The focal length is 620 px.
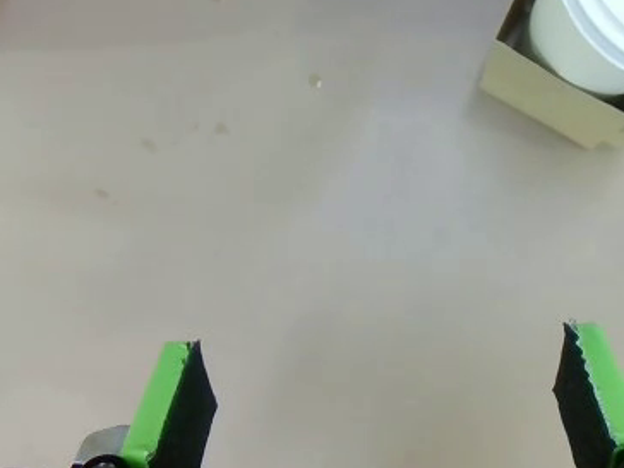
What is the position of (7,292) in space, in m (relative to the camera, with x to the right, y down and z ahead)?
(-0.228, 0.046, 0.428)

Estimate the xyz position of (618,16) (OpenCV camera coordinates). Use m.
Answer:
(0.112, -0.080, 0.200)

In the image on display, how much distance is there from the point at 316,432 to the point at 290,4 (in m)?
0.28

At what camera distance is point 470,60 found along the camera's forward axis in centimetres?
38.0

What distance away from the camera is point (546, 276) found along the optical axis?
1.215ft

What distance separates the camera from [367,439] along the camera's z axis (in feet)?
1.26

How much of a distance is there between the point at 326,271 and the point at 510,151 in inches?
5.46

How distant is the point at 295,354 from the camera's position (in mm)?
394

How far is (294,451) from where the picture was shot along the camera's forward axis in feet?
1.29

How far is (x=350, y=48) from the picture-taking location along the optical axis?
39.2 centimetres

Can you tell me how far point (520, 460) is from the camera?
0.37 metres

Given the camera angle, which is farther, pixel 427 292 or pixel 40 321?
pixel 40 321

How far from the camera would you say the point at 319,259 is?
393 millimetres

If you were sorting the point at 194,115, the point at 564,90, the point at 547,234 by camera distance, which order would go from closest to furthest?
the point at 564,90 < the point at 547,234 < the point at 194,115

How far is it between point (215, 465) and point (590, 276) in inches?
10.89

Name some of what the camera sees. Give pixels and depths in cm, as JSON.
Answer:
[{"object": "carrier", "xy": [571, 91], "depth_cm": 28.9}]

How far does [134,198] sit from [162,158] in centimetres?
3.3

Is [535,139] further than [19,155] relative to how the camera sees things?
No
